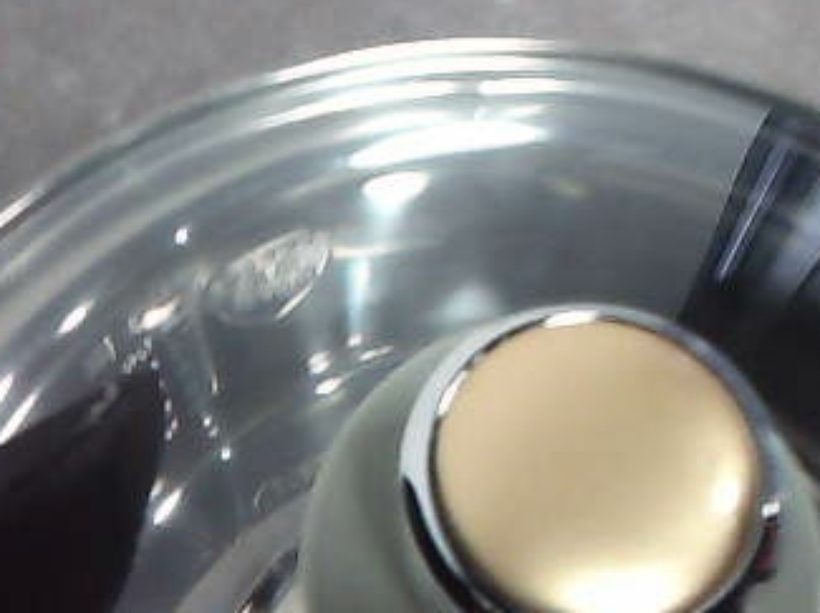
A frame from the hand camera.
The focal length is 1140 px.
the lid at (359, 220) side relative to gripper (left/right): left
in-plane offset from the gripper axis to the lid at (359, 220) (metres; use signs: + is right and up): -0.041, -0.023
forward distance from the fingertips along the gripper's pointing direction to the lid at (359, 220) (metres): 0.108
